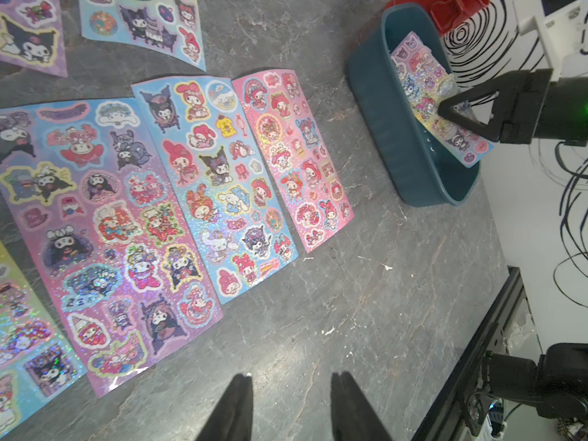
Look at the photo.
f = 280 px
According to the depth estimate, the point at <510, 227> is 0.648 meters from the camera.
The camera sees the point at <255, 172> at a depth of 0.258 meters.
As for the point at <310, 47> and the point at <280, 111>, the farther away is the point at <310, 47>.
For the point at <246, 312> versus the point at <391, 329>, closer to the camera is the point at <246, 312>.
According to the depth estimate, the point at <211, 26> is 0.257 meters from the camera.
